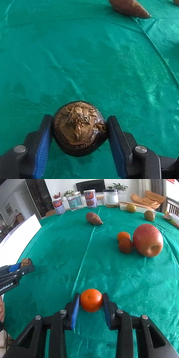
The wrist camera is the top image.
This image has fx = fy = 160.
Input: How much is the width of the dark brown husked fruit at (80, 131)? Round it.
Output: ~4 cm
Input: What's the length of the vector from the green tablecloth at (55, 53) to the dark brown husked fruit at (80, 131)? Round it.
Output: ~13 cm
Input: which one closer to camera, the dark brown husked fruit at (80, 131) or the green tablecloth at (55, 53)?
Output: the dark brown husked fruit
